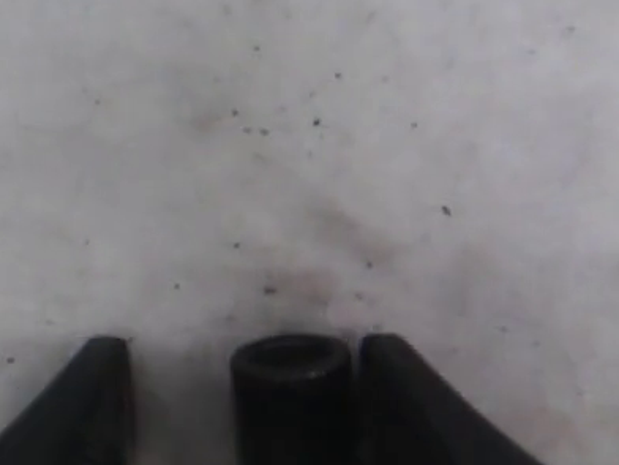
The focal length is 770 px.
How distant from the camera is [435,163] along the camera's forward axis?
119 millimetres

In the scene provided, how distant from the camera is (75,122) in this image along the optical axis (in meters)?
0.112

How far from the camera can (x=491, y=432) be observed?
0.092 meters

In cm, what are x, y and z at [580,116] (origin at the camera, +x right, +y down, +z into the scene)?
(4.1, -1.8, 12.0)

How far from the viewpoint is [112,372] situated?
10.2 centimetres

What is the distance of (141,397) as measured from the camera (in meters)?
0.121

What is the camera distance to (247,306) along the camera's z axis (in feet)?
0.394

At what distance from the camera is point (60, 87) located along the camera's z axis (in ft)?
0.364

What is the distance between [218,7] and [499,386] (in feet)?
0.239

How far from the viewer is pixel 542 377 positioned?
127mm

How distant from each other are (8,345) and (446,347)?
0.067m

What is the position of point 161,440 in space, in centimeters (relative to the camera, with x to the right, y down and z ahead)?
(-2.3, 3.2, 12.3)

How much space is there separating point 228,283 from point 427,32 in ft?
0.158

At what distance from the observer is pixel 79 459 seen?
3.37 inches

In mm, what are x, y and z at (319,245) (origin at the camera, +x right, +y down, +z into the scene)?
(2, 2, 119)

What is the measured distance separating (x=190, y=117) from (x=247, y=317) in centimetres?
3.2

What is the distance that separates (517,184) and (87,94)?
6.6cm

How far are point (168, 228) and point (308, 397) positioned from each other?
0.032 m
